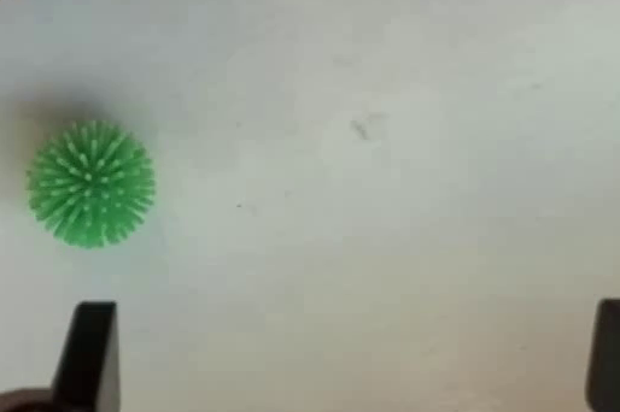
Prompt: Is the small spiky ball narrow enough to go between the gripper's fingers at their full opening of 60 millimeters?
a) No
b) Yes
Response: b

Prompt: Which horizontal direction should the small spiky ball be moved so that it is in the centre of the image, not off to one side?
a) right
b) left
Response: a

